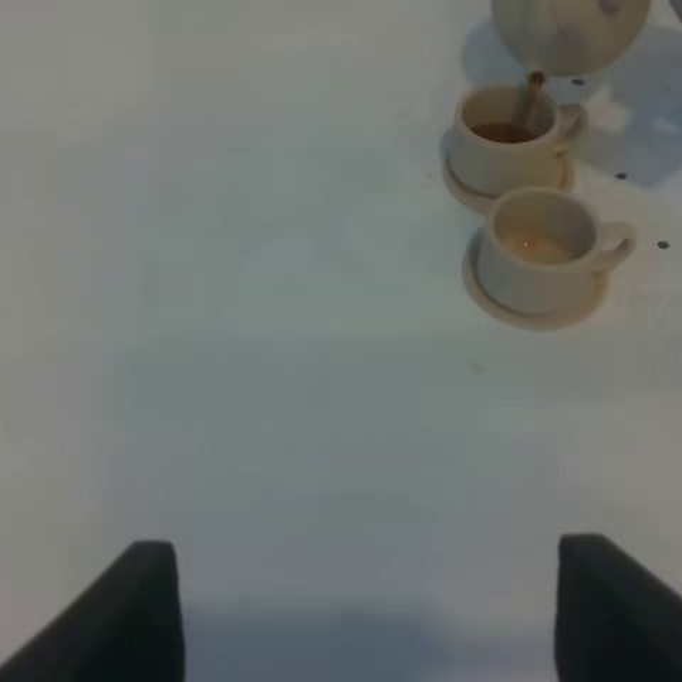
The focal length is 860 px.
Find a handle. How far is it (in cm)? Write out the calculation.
Pixel: (574, 114)
Endpoints: (570, 148), (575, 104)
Size in the image = sqrt((575 - 570)**2 + (148 - 104)**2) = 44 px
Real size ~ 2.4 cm
Depth = focal length * real size / size in the image = 860 * 2.4 / 44 = 46.9 cm
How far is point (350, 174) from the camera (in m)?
0.459
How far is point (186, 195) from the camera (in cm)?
45.2
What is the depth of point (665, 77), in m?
0.498
